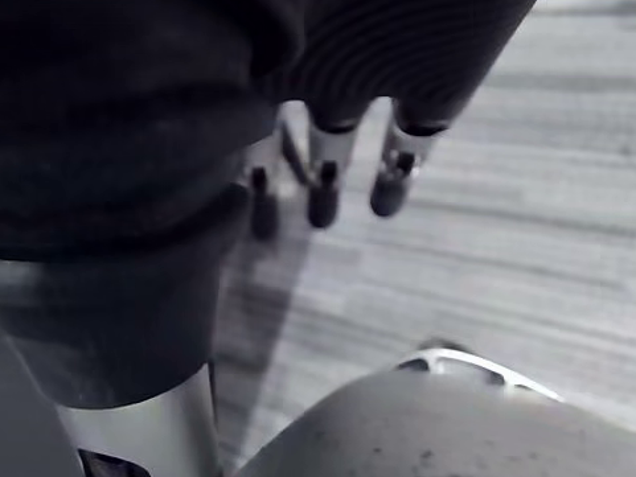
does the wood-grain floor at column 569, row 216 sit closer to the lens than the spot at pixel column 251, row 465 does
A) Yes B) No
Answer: B)
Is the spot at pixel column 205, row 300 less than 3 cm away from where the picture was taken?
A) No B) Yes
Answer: A)
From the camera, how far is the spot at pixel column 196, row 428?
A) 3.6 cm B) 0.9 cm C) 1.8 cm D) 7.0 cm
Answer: D)
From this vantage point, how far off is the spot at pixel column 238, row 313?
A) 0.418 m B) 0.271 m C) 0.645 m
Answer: C)
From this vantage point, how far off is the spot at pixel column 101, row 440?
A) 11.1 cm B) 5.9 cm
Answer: B)
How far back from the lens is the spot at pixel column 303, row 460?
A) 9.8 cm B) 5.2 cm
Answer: A)
